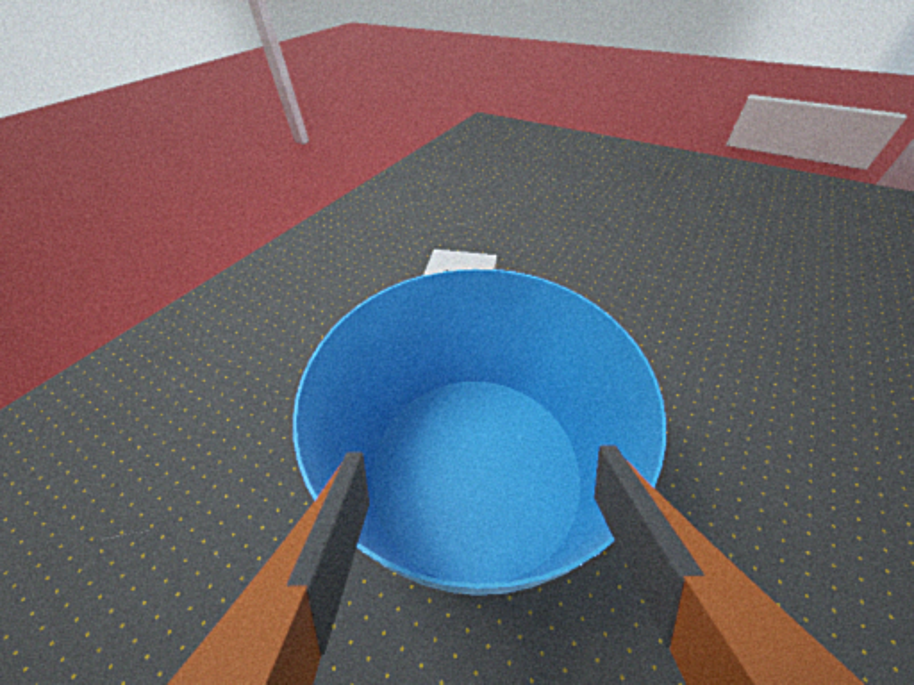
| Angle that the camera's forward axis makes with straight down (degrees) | 41 degrees |
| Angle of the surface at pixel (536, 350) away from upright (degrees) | 9 degrees |
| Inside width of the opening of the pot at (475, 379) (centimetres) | 15.1 cm |
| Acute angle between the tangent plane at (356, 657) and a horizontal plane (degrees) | 0 degrees |
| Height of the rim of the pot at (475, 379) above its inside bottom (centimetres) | 9.0 cm |
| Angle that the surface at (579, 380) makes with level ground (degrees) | 81 degrees |
